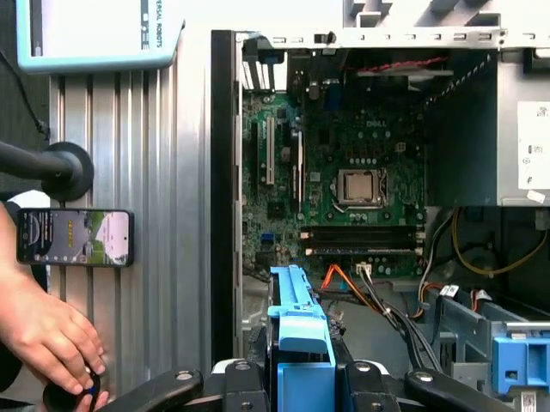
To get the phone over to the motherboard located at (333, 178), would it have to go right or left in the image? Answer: right
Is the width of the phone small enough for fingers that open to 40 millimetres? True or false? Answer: false
